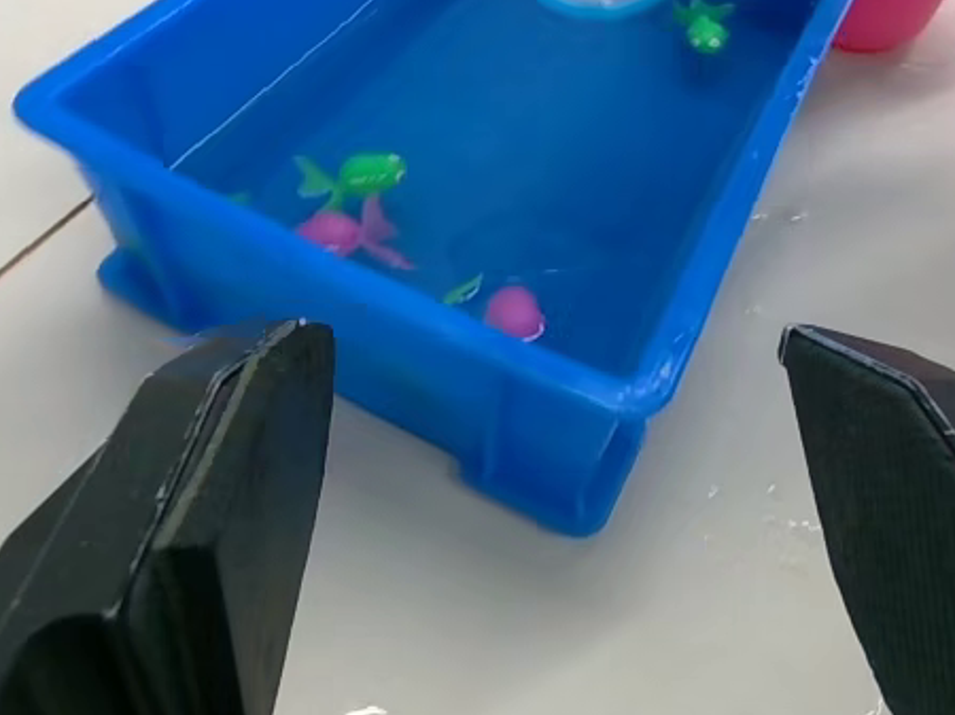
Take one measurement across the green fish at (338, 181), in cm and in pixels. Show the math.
Physical size ≈ 3.3 cm
Opposite edges: (301, 184), (401, 178)
Size in pixels = √((401 − 301)² + (184 − 178)²) = 100 px
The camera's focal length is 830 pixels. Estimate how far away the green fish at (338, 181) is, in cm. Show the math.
Distance = focal length × physical size / size in pixels = 830 × 3.3 / 100 = 27.4 cm
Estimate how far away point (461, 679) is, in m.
0.20
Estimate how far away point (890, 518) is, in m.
0.07
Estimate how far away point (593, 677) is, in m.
0.21
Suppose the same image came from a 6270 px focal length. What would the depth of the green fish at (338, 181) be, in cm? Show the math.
Distance = focal length × physical size / size in pixels = 6270 × 3.3 / 100 = 206.9 cm
